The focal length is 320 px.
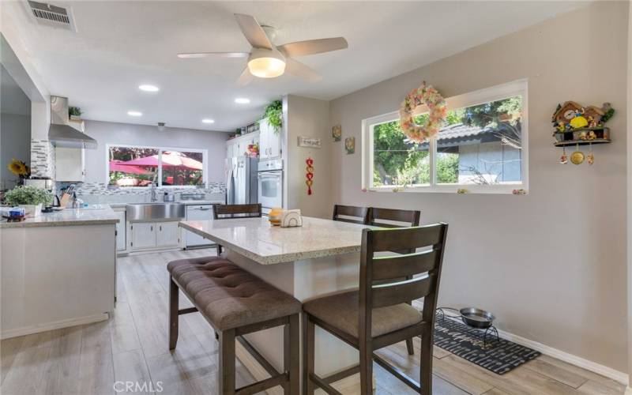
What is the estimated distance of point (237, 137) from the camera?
630 centimetres

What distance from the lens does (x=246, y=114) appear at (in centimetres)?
521

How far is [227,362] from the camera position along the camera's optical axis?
1313mm

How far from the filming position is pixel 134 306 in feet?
10.2

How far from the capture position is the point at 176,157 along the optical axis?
653 cm

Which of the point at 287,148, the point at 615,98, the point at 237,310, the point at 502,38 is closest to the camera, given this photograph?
the point at 237,310

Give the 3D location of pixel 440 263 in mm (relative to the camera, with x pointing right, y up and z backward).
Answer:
(538, -285, -1398)

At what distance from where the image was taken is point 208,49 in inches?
110

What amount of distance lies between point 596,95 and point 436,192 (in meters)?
1.34

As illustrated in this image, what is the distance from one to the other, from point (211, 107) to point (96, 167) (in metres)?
2.69

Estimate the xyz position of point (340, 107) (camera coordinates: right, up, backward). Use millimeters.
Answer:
(327, 1190, -4254)

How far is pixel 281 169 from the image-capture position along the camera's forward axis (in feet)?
13.8

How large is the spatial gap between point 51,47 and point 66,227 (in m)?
1.54

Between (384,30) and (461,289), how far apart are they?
2.26m

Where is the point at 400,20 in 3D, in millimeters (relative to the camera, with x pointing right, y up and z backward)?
(600, 1265, -2307)

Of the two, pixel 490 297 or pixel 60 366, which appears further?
pixel 490 297

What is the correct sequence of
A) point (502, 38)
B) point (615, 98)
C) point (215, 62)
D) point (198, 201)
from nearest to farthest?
point (615, 98) < point (502, 38) < point (215, 62) < point (198, 201)

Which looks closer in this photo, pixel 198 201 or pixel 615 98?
pixel 615 98

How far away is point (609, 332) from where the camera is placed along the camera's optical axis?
202cm

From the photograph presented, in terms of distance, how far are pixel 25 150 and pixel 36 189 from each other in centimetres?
329

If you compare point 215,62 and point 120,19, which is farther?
point 215,62

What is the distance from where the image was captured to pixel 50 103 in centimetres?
410

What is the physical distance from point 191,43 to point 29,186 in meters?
2.00
